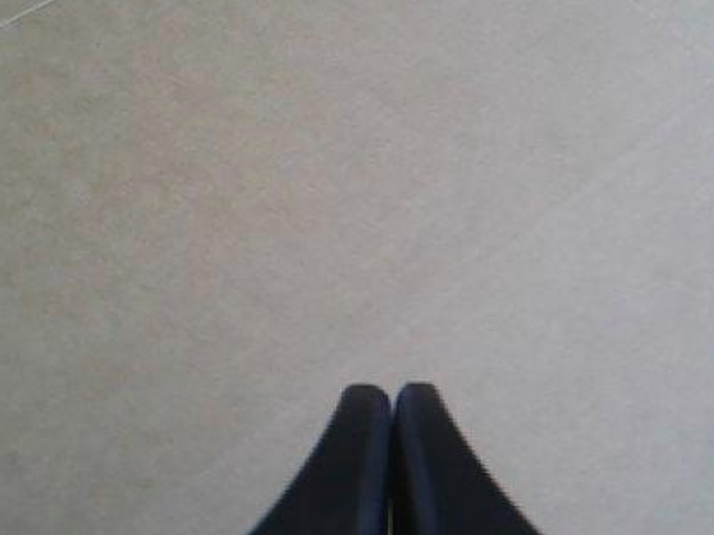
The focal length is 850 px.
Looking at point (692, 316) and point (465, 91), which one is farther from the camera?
point (465, 91)

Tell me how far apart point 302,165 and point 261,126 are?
2.2 cm

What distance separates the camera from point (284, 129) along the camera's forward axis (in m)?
0.287

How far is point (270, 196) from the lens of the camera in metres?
0.274

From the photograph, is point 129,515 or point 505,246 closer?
point 129,515

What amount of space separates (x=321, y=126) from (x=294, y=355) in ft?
0.276

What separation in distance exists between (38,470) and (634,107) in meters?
0.222

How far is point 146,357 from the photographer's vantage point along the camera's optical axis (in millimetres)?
248

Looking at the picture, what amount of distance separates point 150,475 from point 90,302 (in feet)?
0.185

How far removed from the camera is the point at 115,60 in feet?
0.983

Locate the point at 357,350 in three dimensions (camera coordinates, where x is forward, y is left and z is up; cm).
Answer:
(25.0, 0.0, -2.4)

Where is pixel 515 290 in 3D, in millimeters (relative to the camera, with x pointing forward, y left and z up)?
(260, -49, -7)

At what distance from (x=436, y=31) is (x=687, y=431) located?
16.3 cm

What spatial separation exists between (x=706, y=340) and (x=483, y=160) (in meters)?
0.090

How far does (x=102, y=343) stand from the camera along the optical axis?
0.250 metres

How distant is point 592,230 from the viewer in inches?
10.66

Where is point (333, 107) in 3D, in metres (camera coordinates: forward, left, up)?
(0.292, 0.008, 0.056)

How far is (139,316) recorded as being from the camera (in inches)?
10.01

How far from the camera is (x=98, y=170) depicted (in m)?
0.278

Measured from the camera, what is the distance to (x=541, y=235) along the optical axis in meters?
0.270

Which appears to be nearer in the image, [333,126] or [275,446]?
[275,446]
